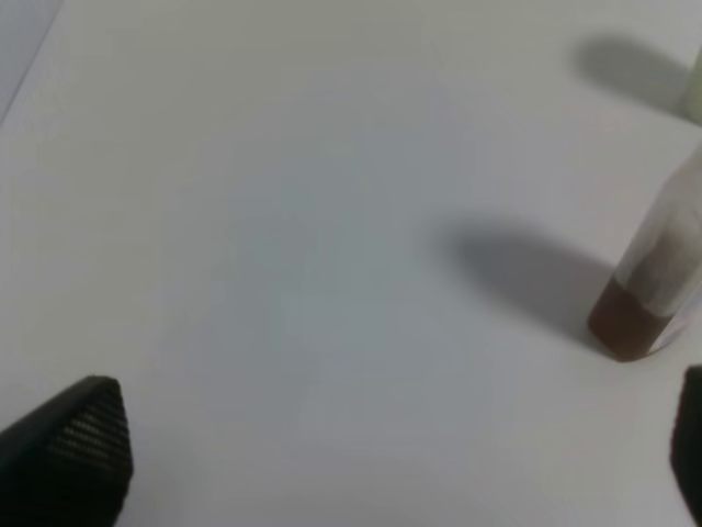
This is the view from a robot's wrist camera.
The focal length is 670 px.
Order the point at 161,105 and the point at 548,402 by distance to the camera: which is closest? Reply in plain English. Looks like the point at 548,402.
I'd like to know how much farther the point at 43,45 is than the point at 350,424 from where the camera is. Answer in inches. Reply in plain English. That's about 8.2 inches.
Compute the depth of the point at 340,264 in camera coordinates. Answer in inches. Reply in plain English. Somewhere near 15.1 inches.
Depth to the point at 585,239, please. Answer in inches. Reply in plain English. It's roughly 15.5 inches from the lens.
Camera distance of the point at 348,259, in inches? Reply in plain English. 15.2 inches.
